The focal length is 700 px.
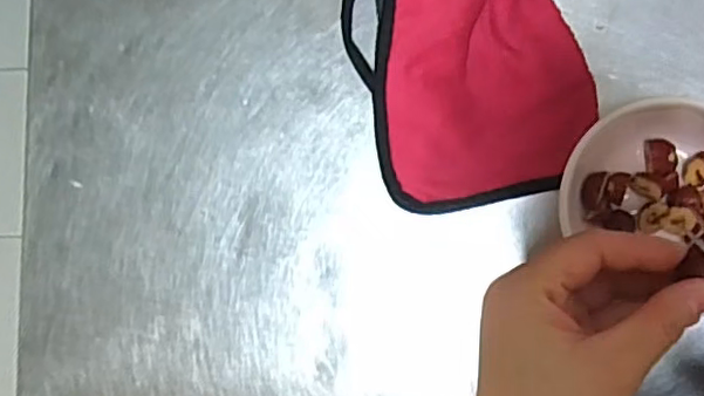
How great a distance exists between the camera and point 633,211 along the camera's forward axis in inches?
15.09

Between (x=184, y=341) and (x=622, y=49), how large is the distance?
0.322 metres

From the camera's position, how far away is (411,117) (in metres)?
0.410

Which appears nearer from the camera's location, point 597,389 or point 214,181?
point 597,389

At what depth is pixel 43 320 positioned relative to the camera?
49.3 cm

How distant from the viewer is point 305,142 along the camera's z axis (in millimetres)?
448

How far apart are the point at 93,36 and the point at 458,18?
234 millimetres

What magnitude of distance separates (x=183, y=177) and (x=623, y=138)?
0.272 metres

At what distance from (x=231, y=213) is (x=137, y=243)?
6.1 cm

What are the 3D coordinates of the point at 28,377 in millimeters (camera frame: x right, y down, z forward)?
(-190, 108, 493)

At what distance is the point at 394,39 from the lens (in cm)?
40.8

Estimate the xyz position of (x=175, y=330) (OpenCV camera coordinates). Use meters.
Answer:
(-0.102, 0.080, 0.471)

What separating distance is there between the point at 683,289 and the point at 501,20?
0.204m

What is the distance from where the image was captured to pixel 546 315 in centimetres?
25.7

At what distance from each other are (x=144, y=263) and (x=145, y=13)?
156 millimetres

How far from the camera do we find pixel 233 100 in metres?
0.457

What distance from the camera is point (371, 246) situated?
1.441ft

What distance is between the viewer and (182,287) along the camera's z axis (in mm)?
469

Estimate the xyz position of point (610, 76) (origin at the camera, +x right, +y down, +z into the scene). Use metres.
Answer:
(0.155, -0.073, 0.394)
